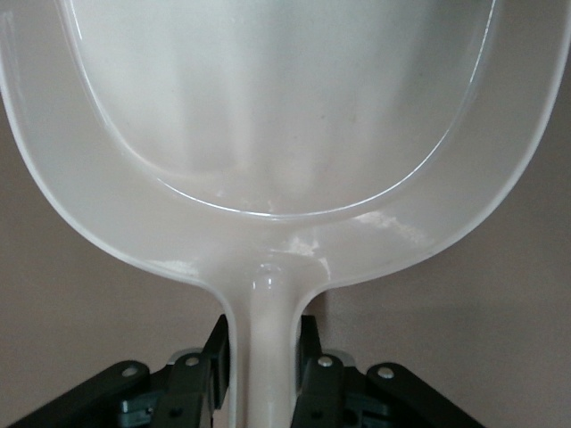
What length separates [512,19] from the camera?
146mm

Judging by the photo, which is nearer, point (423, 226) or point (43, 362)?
point (423, 226)

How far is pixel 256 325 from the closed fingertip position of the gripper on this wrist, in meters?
0.030

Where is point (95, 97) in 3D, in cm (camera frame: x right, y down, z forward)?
(-9.7, -6.1, 17.2)

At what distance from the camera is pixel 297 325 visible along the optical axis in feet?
0.460

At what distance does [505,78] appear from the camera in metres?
0.148

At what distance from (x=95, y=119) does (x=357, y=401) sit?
17.1 centimetres

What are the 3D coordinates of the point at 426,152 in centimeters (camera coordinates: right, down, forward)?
(6.9, -3.2, 17.1)

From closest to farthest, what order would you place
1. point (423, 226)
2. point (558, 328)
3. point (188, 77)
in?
point (423, 226), point (188, 77), point (558, 328)

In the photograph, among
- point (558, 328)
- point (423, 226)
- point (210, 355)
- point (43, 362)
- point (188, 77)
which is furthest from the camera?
point (43, 362)

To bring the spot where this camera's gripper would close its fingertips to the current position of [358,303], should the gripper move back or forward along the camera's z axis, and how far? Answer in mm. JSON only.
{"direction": "forward", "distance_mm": 41}

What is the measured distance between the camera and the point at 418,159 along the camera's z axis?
0.566 feet

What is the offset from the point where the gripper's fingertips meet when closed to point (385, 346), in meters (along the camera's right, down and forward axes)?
(0.070, 0.017, 0.047)

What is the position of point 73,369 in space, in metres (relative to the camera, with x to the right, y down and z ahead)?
(-0.150, 0.106, 0.239)

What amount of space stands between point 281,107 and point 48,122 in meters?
0.104

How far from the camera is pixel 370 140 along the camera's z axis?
0.176m

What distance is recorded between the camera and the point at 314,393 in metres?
0.094

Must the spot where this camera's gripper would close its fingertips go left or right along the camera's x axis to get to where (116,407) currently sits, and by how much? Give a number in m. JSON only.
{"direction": "left", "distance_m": 0.040}

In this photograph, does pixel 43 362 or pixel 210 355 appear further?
pixel 43 362

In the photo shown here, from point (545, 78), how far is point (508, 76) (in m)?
0.016

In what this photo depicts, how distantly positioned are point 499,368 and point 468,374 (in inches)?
0.70

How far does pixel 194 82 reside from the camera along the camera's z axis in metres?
0.175

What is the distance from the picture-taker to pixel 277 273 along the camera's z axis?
0.511ft

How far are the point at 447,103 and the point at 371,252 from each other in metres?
0.082

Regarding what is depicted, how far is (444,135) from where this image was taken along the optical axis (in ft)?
0.552

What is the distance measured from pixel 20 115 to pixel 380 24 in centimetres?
16.0

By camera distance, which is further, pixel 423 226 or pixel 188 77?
pixel 188 77
